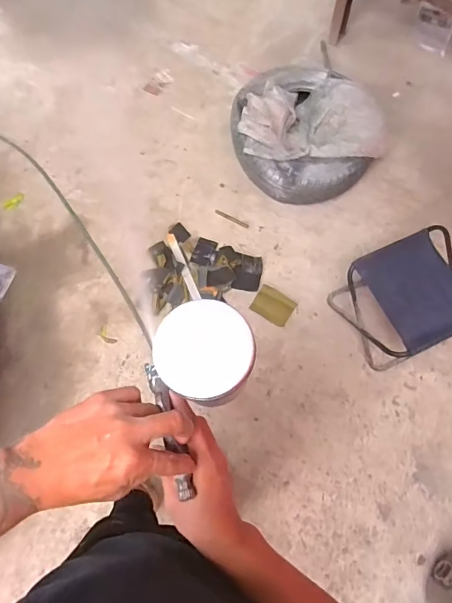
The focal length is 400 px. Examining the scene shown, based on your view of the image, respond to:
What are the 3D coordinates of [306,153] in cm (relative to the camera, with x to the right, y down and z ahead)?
(28.5, -52.7, 144.1)

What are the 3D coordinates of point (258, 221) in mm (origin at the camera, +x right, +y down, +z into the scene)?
(122, -302, 1537)

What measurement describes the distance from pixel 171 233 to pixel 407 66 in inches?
50.54

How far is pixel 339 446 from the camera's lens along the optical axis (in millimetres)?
1287

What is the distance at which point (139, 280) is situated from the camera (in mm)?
1446

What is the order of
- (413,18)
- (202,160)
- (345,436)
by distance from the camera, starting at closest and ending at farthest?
1. (345,436)
2. (202,160)
3. (413,18)

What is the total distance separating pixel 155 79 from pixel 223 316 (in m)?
1.774

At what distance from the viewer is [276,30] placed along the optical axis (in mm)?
1862

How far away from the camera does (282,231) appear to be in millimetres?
1531

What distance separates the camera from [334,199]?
1570 mm

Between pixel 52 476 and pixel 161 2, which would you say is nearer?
pixel 52 476

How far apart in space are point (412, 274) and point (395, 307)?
10.6cm

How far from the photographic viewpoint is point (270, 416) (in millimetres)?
1314

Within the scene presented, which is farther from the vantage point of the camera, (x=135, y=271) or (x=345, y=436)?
(x=135, y=271)

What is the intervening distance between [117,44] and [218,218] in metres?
1.023

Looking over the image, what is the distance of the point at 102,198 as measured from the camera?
1.580 meters

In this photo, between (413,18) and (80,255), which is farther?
(413,18)

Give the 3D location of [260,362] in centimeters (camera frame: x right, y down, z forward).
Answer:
(12.0, 21.0, 139.5)

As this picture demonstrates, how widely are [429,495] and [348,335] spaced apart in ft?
1.771

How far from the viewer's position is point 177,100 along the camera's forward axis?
1.726 meters

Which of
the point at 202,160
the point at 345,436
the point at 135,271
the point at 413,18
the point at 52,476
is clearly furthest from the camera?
the point at 413,18

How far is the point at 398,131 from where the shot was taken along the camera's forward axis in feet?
5.408

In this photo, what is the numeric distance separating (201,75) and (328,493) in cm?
172.9
